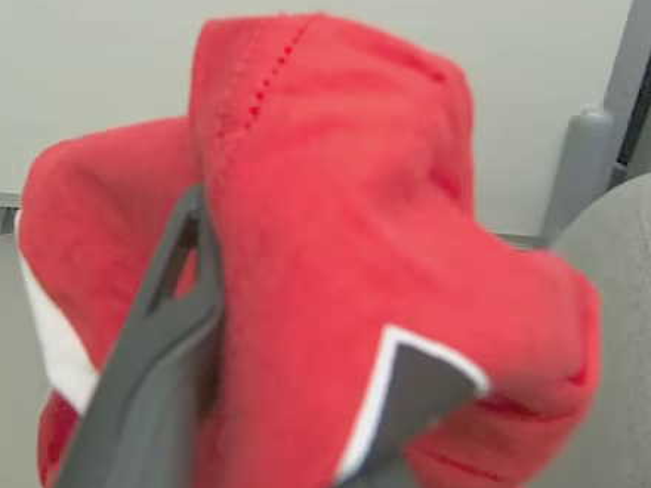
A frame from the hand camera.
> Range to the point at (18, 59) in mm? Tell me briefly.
Maybe 712 mm.
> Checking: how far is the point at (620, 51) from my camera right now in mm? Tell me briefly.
Looks like 672 mm.
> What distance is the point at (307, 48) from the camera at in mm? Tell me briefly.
80 mm from the camera.
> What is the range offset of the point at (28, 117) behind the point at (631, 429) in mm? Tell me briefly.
Approximately 411 mm.
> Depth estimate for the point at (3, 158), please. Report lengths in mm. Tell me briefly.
797 mm.
